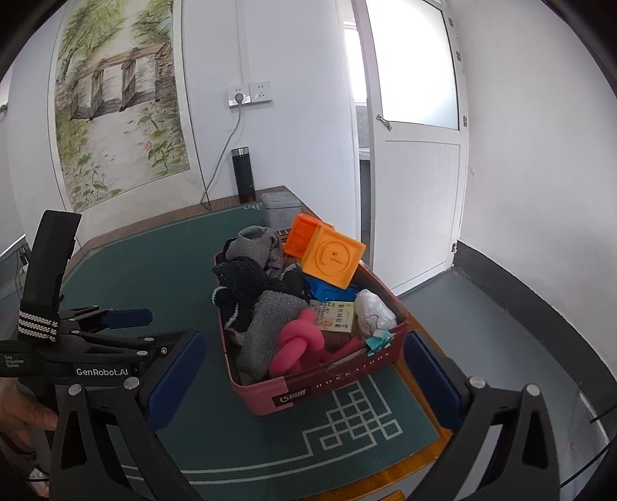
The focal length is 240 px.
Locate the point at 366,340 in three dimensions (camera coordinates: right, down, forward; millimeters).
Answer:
(54, 68, 193)

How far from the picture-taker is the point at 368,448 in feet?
0.507

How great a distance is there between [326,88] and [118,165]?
36.78 inches

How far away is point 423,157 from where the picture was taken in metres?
0.999

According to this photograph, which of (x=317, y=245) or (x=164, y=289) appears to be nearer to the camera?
(x=317, y=245)

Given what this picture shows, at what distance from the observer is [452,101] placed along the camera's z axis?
0.931 m

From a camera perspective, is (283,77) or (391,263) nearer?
(283,77)

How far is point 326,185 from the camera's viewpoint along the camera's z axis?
3.342 feet

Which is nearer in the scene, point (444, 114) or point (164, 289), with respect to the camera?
point (164, 289)

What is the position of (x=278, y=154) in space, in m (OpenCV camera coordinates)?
(-0.101, -0.444, 0.895)

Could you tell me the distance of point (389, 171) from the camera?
95.4 cm

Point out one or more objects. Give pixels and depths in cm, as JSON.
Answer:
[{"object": "small yellow box", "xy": [334, 318], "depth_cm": 23.7}, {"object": "teal clip", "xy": [378, 341], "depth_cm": 19.0}, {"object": "white bag", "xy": [374, 308], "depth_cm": 19.9}, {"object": "black flask", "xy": [243, 175], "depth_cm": 84.9}, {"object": "pink knotted toy", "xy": [297, 347], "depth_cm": 18.5}, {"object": "red tin", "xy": [339, 382], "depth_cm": 20.7}]

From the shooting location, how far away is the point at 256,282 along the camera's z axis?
9.24 inches

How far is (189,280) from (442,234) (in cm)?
147.4

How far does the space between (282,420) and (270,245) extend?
20.6 cm

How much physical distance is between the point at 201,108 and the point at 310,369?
95.6 cm

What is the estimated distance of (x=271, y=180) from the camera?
0.943 m

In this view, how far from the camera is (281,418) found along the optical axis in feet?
0.627
